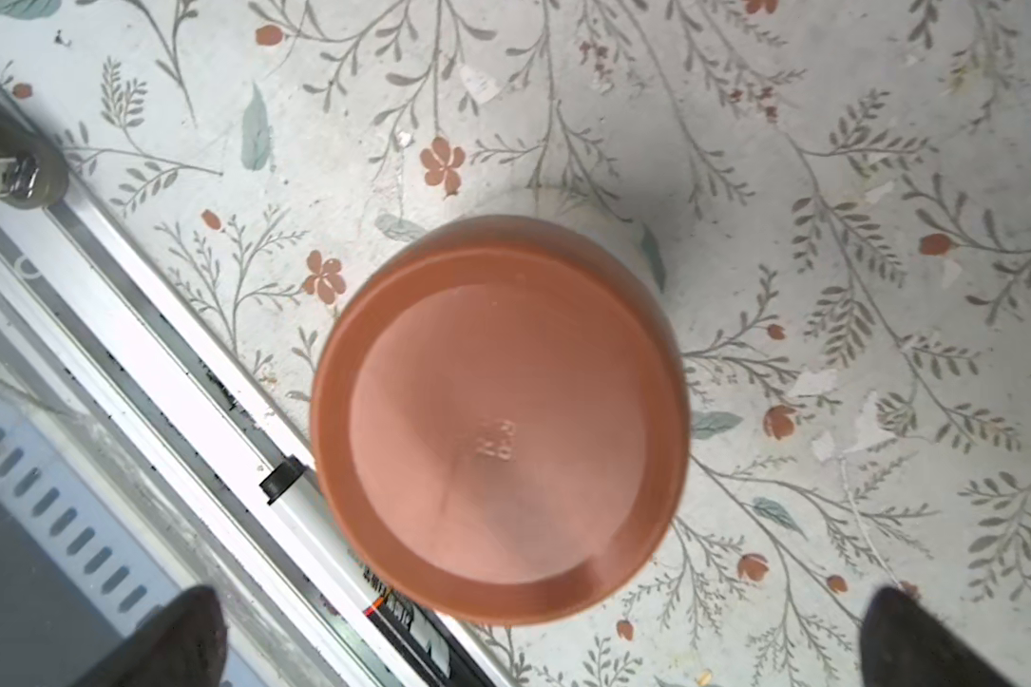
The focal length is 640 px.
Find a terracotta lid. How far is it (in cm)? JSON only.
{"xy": [497, 396], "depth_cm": 12.7}
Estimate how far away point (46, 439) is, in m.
0.274
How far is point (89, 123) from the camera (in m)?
0.251
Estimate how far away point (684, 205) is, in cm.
23.1
